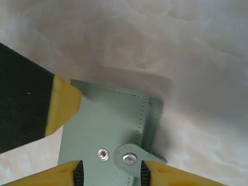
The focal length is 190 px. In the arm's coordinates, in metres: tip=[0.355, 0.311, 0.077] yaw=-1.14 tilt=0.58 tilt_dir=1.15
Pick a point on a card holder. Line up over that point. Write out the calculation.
Card holder: pixel (101, 125)
Where the gripper would land: (132, 150)
Gap right in the image ≈ -0.026 m
Gap up in the image ≈ 0.014 m
Image right, in the arm's axes = (cos(yaw), sin(yaw)) = (cos(-1.14), sin(-1.14)) = (0.418, -0.909)
Image up, in the arm's axes = (-sin(yaw), cos(yaw)) = (0.909, 0.418)
Move = gap right · image right + gap up · image up = -0.026 · (0.418, -0.909) + 0.014 · (0.909, 0.418) = (0.002, 0.029) m
Target = tip + move = (0.355, 0.311) + (0.002, 0.029) = (0.357, 0.340) m
Length of the move = √(0.002² + 0.029²) = 0.029 m
Already lined up (within 0.02 m)? 0.029 ≥ 0.02, so no
